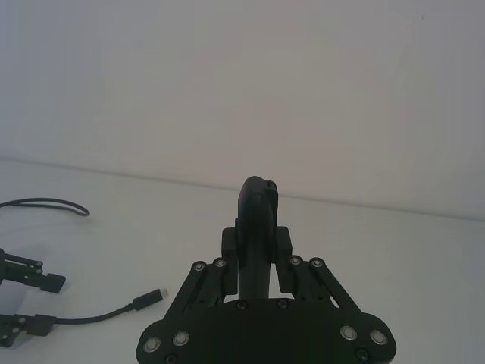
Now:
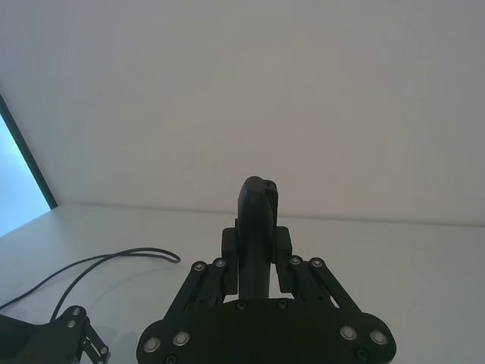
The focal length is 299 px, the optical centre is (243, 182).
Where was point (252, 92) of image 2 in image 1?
[196, 50]
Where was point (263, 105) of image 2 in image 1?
[205, 65]
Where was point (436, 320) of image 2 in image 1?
[338, 275]
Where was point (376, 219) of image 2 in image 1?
[296, 194]
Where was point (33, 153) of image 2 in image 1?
out of view
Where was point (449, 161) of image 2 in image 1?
[363, 147]
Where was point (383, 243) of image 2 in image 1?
[301, 213]
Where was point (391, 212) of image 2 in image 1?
[310, 189]
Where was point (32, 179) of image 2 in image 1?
out of view
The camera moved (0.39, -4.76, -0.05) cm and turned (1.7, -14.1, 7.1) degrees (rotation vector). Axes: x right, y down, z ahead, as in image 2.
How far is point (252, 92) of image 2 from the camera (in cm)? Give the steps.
Match in image 1: (196, 50)
Lens distortion: small
Corrected for the turn = (196, 50) rotated by (-1.7, 14.1, -7.1) degrees = (255, 64)
Disparity in y = 64 − 92 = -28 px
Pixels from centre = 64 − 182 = -118 px
Depth = (focal length × move down − pixels from centre × move ahead) ÷ disparity = (299 × (-4.76) − (-118) × (-0.05)) ÷ (-28) = (-1423.24 − 5.9) ÷ (-28) = -1429.14 ÷ (-28) = 51.0 cm
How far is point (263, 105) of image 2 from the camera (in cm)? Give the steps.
Match in image 1: (205, 65)
Lens distortion: small
Corrected for the turn = (205, 65) rotated by (-1.7, 14.1, -7.1) degrees = (265, 77)
Disparity in y = 77 − 105 = -28 px
Pixels from centre = 77 − 182 = -105 px
Depth = (focal length × move down − pixels from centre × move ahead) ÷ disparity = (299 × (-4.76) − (-105) × (-0.05)) ÷ (-28) = (-1423.24 − 5.25) ÷ (-28) = -1428.49 ÷ (-28) = 51.0 cm
